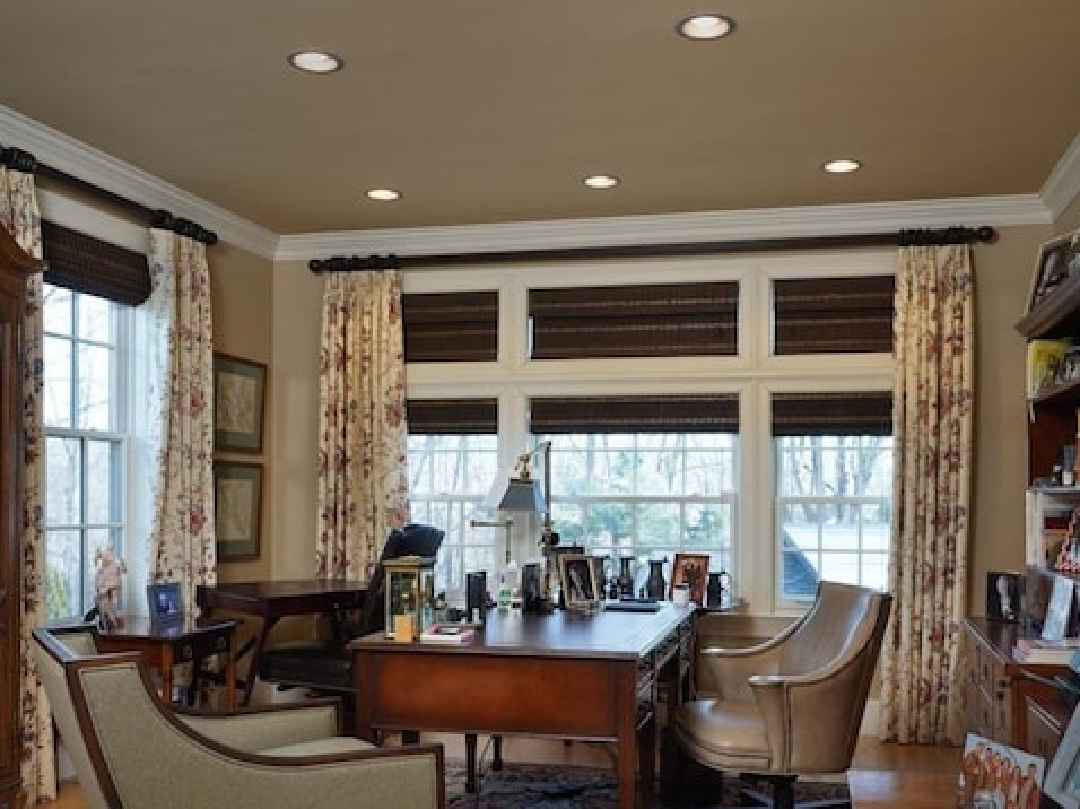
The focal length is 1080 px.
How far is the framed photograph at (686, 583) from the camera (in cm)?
566.0
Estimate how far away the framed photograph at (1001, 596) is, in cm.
470.7
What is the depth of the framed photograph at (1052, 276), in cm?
428.9
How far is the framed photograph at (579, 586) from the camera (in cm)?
473.0
